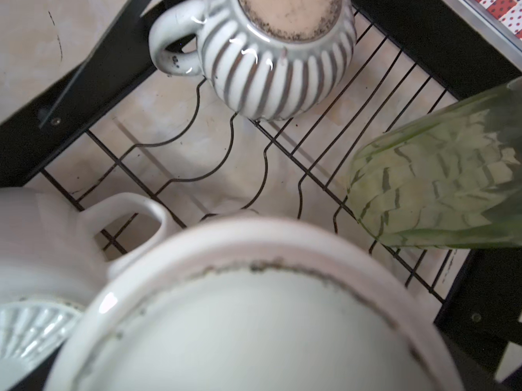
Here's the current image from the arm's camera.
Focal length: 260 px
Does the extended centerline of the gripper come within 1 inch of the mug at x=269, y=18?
No

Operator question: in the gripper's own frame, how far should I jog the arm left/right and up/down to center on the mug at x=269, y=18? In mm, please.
9 right and 88 up

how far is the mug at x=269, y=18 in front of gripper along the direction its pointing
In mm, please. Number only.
93

